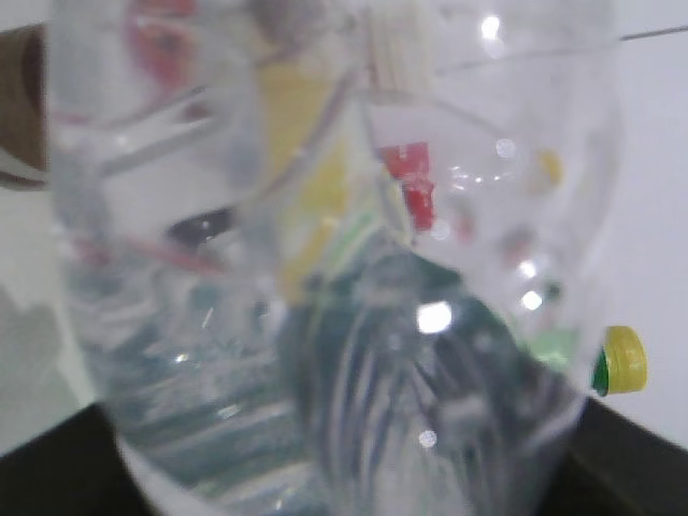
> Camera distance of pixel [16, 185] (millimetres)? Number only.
187
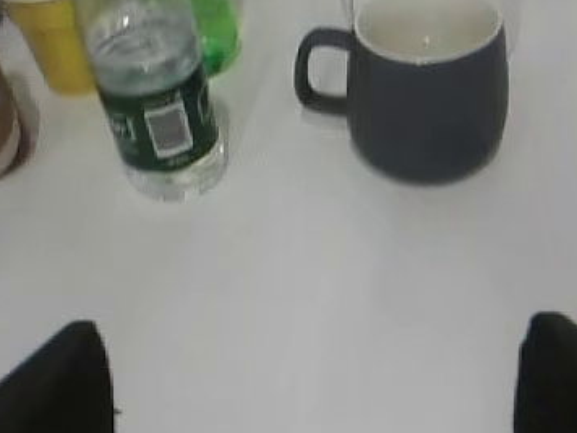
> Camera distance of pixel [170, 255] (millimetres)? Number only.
416
